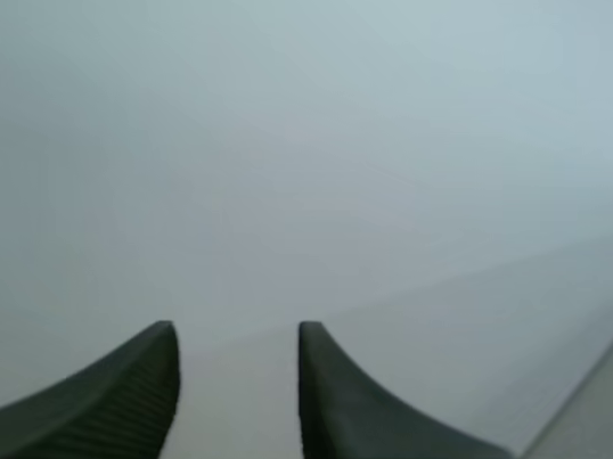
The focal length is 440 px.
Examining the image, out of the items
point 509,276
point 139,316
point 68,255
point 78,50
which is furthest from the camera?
point 509,276

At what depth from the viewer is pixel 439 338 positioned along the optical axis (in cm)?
44.0

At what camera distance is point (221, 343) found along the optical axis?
1.348ft

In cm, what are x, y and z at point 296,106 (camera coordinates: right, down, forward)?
(-0.7, -9.2, 32.9)

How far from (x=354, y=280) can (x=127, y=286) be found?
0.20 meters

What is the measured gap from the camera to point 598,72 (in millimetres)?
350

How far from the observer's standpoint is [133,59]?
0.30 meters

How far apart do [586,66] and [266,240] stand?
28.7 centimetres

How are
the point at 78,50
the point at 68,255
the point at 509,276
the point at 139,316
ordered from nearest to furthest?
the point at 78,50 < the point at 68,255 < the point at 139,316 < the point at 509,276

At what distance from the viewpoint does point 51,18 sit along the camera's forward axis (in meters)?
0.28

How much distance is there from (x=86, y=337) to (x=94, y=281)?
0.06 meters

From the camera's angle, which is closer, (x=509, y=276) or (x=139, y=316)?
(x=139, y=316)

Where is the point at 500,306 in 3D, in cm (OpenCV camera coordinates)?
(18.7, 7.5, 43.3)

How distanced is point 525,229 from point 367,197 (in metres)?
0.15

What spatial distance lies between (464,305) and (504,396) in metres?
0.14

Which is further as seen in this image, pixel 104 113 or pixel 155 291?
pixel 155 291

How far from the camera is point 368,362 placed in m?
0.44

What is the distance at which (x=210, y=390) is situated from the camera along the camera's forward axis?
43.3cm

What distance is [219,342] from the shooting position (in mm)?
410

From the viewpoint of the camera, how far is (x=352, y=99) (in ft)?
1.09

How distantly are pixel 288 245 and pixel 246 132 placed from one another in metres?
0.10

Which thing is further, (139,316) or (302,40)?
(139,316)

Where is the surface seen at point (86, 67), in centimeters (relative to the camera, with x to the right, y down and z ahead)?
(-15.3, -11.3, 29.6)
